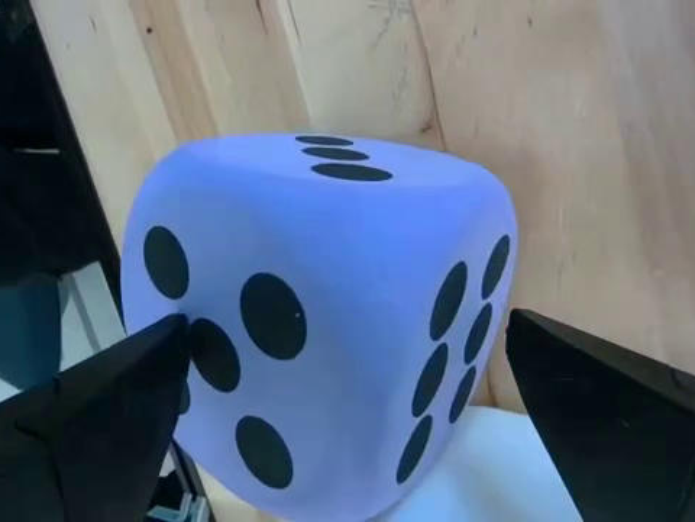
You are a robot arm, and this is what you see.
> Given 55 mm, is the purple die seen at column 319, row 290 nearer the camera than that? (yes/no)
no
> Give me the range from the camera to the spot at pixel column 623, row 61. (in millimetres) Number only.
118
> Compute the depth of the spot at pixel column 689, row 241 in camera coordinates. (in millimetres) Number only.
123
> Estimate the real-world distance between the spot at pixel column 637, row 311 and the spot at pixel column 332, row 163. (in millimetres) Number only.
95
> Please report the distance between the lens and the spot at pixel column 640, row 263. (in millimetres) Number only.
129
> camera distance: the spot at pixel column 637, row 311 less than the spot at pixel column 390, row 174? (yes/no)
no
